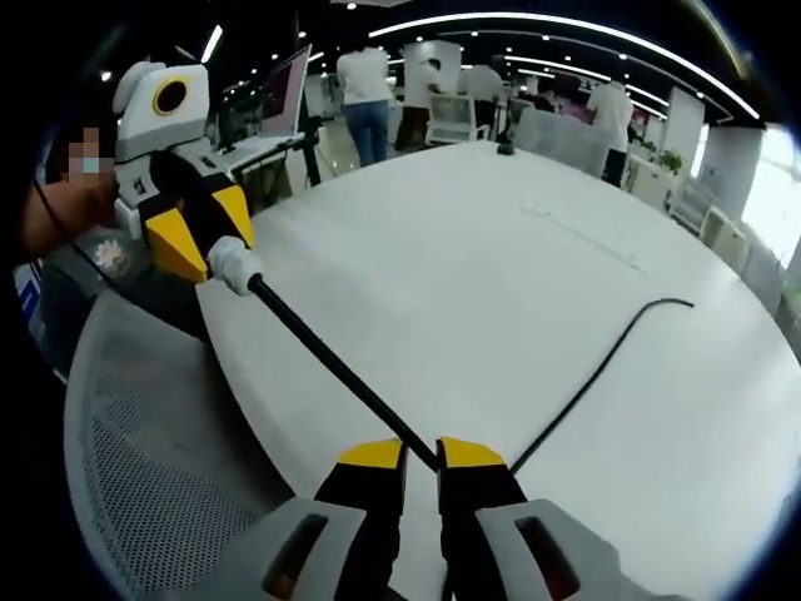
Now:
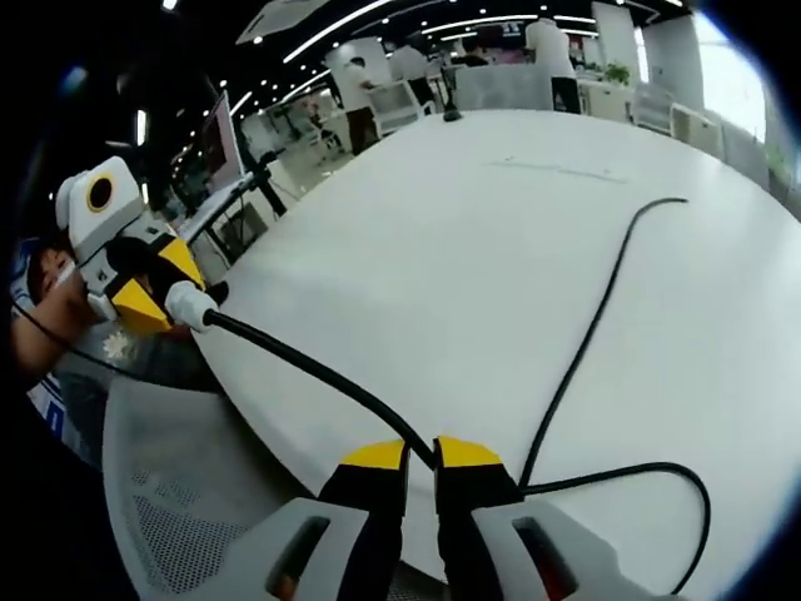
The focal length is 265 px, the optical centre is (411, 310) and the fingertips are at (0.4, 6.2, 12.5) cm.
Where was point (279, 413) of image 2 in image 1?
[263, 383]
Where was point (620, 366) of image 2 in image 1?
[594, 434]
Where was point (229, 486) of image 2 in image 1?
[183, 428]
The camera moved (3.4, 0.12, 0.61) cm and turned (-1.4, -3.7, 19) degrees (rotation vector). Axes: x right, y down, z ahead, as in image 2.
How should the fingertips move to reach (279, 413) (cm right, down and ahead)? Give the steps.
Match in image 1: (263, 383)
Lens distortion: too large to triangulate
Depth ≈ 24.1 cm
Right of the camera ≈ -13.9 cm
Down from the camera ≈ 10.9 cm
Offset = (right, down, depth) − fingertips = (-13.9, 10.9, 24.1) − (0.4, 6.2, 12.5) = (-14.3, 4.7, 11.6) cm
Between the fingers? no
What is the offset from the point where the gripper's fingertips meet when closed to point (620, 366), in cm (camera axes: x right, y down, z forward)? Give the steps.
Match in image 1: (594, 434)
Lens distortion: too large to triangulate
Depth ≈ 17.0 cm
Right of the camera ≈ 17.7 cm
Down from the camera ≈ 4.7 cm
Offset = (right, down, depth) − fingertips = (17.7, 4.7, 17.0) − (0.4, 6.2, 12.5) = (17.3, -1.5, 4.5) cm
Between the fingers? no
